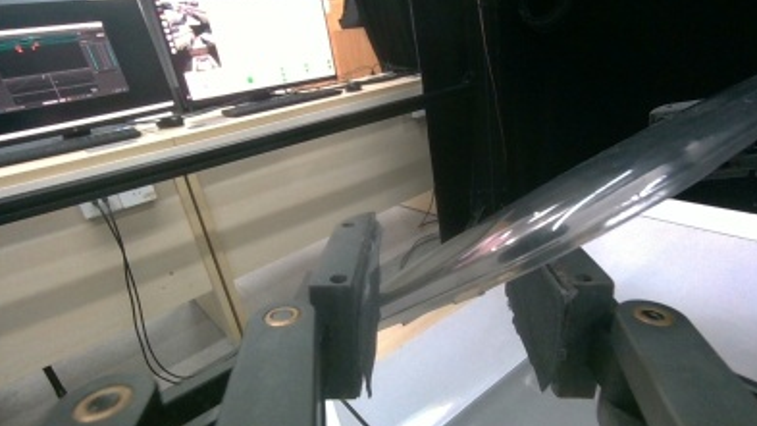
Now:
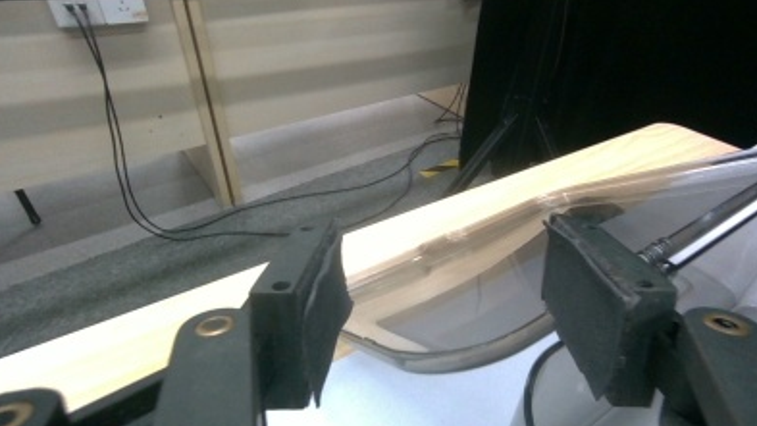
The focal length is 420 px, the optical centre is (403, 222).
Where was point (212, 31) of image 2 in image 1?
[209, 193]
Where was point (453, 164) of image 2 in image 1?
hidden
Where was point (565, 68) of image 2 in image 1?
[513, 159]
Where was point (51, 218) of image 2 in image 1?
[76, 388]
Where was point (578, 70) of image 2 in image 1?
[525, 158]
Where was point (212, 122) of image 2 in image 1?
[217, 268]
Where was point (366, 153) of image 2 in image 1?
hidden
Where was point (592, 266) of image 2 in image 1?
on the gripper
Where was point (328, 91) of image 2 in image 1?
[315, 221]
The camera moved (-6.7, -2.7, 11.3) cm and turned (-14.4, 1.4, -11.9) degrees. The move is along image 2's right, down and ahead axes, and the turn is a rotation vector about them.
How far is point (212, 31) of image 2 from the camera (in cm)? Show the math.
Same point in image 1: (209, 193)
Lens distortion: small
Without the rotation = (209, 193) rotated by (14.4, -1.4, 11.9) degrees = (206, 38)
Shift in y = 38 − 31 = 7 px, too small to triangulate
Depth by eye ≈ 106.7 cm
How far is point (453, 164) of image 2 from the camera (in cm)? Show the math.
Same point in image 1: hidden, so can't triangulate
Depth by eye ≈ 172.0 cm
